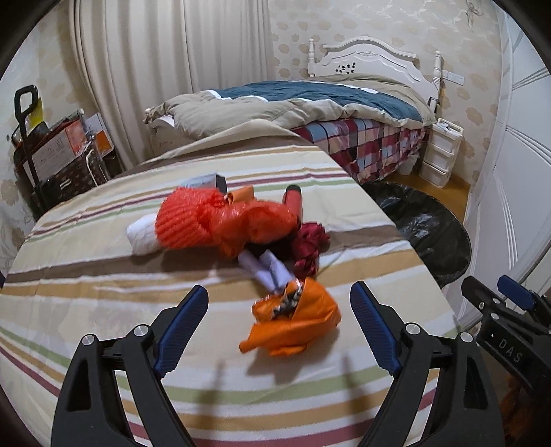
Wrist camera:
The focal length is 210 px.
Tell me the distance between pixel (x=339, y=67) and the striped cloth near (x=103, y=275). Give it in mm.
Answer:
2615 mm
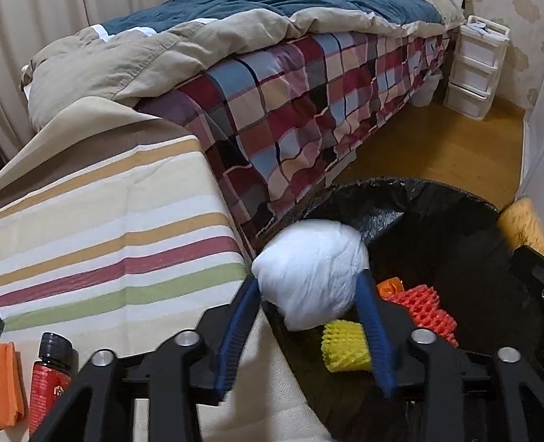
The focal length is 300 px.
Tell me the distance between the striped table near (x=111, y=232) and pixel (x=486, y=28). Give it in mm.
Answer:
1839 mm
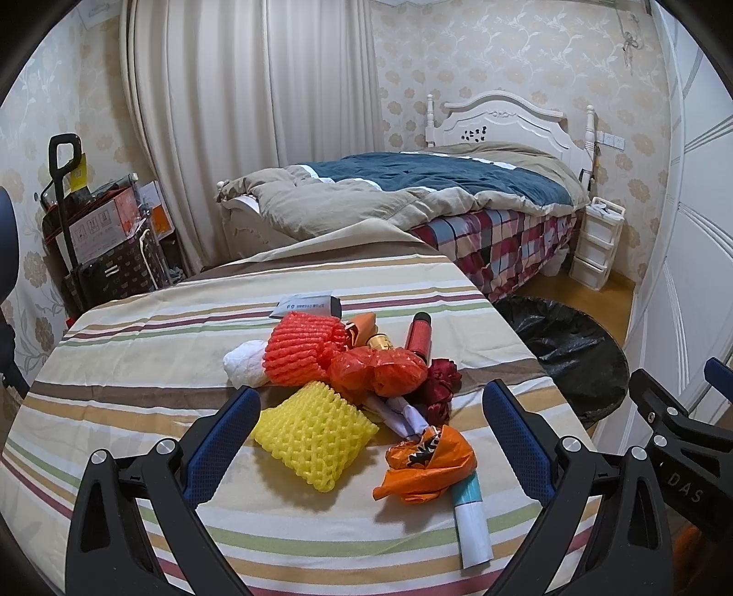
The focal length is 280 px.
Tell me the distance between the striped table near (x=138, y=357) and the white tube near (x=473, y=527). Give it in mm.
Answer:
402 mm
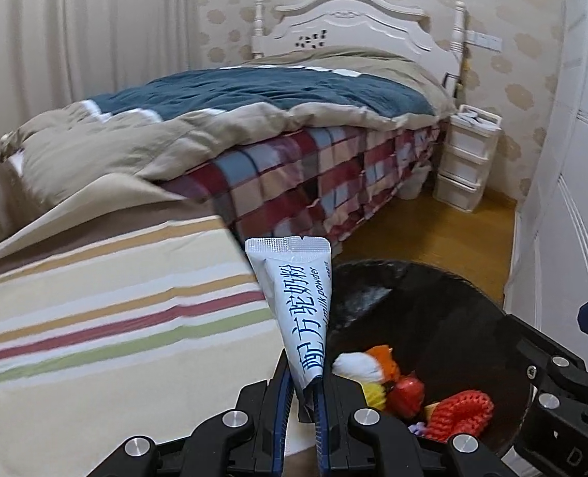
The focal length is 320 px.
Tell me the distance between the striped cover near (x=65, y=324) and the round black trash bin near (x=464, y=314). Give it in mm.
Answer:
411 mm
